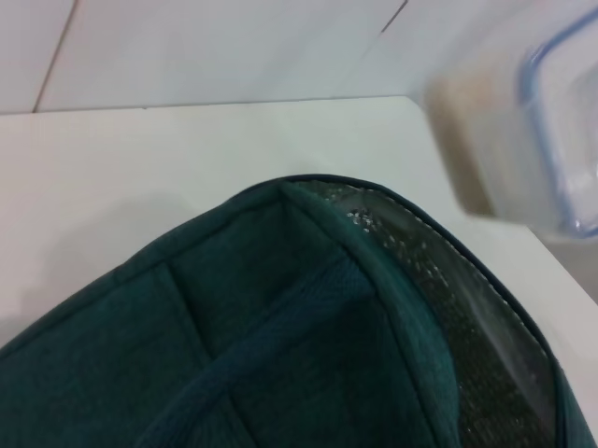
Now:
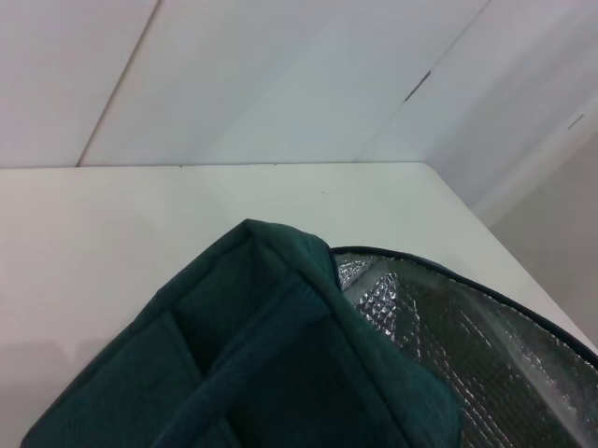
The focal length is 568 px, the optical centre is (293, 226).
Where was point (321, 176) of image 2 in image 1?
[296, 114]
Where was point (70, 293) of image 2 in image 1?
[29, 243]
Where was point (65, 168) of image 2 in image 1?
[21, 115]
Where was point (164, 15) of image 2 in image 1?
out of view
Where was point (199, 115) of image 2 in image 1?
[158, 54]
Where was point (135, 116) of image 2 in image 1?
[88, 57]
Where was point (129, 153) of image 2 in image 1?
[87, 97]
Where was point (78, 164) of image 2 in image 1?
[34, 110]
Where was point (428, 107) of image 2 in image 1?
[406, 38]
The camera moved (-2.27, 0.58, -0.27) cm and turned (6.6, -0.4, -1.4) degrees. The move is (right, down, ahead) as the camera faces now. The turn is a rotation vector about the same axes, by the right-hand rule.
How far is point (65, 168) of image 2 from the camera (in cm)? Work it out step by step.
In image 1: (21, 115)
Lens distortion: small
With the camera's turn undone = (21, 115) rotated by (-6.6, 0.4, 1.4) degrees = (32, 176)
Disparity in x = 32 - 65 = -33 px
Pixels from centre = 32 - 293 = -261 px
Depth = (focal length · move right - pixels from centre · move ahead) / disparity = (568 · (-2.27) - (-261) · (-0.27)) / (-33) = (-1289.36 - 70.47) / (-33) = -1359.83 / (-33) = 41.2 cm
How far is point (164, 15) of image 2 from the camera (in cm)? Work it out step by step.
In image 1: out of view, so can't triangulate
Depth ≈ 35.9 cm
